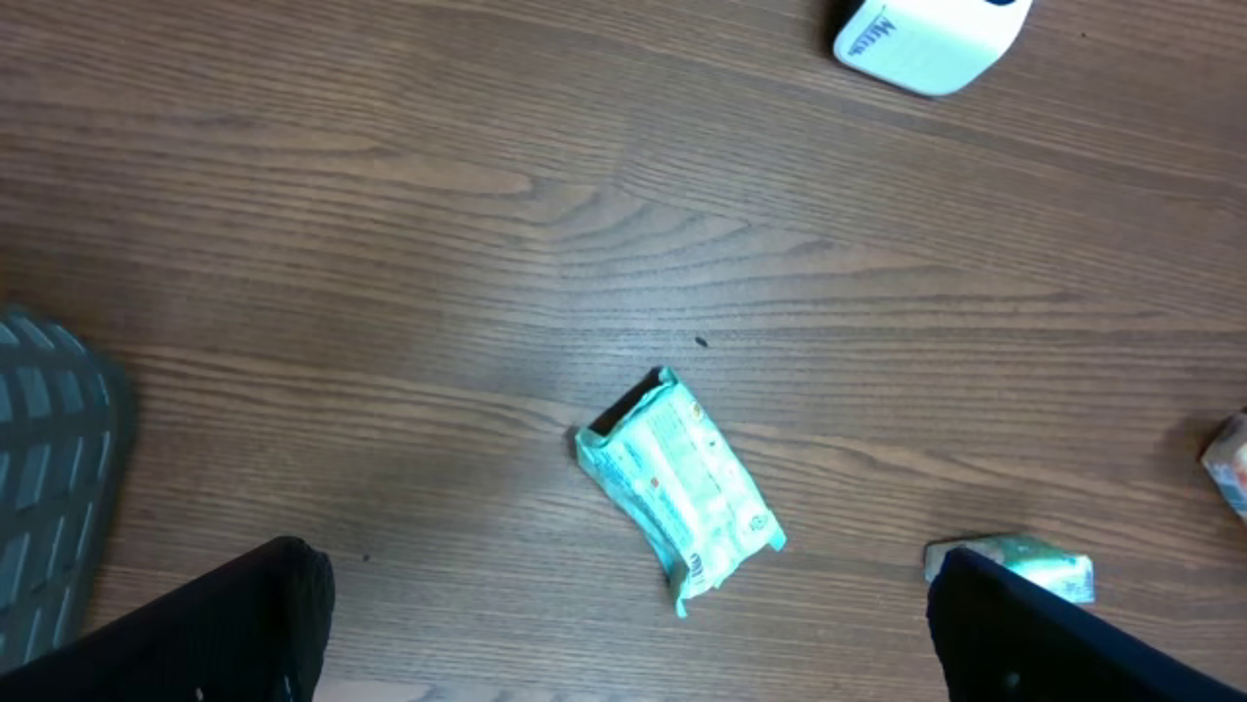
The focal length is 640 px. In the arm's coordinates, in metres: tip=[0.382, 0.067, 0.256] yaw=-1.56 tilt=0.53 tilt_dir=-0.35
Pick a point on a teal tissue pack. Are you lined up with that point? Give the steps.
Teal tissue pack: at (655, 455)
Where the gripper would land: (528, 429)
Error right in the image ~ 0.065 m
Error up in the image ~ -0.012 m
Image right, in the arm's axes = (cos(yaw), sin(yaw)) = (cos(-1.56), sin(-1.56)) = (0.011, -1.000)
Image up, in the arm's axes = (-sin(yaw), cos(yaw)) = (1.000, 0.011)
Move = error right * image right + error up * image up = 0.065 * (0.011, -1.000) + (-0.012) * (1.000, 0.011) = (-0.011, -0.065) m
Goal = tip + move = (0.382, 0.067) + (-0.011, -0.065) = (0.371, 0.002) m
Length of the move = sqrt((-0.011)**2 + (-0.065)**2) = 0.066 m
Lined up (within 0.02 m)? 0.066 >= 0.02, so no
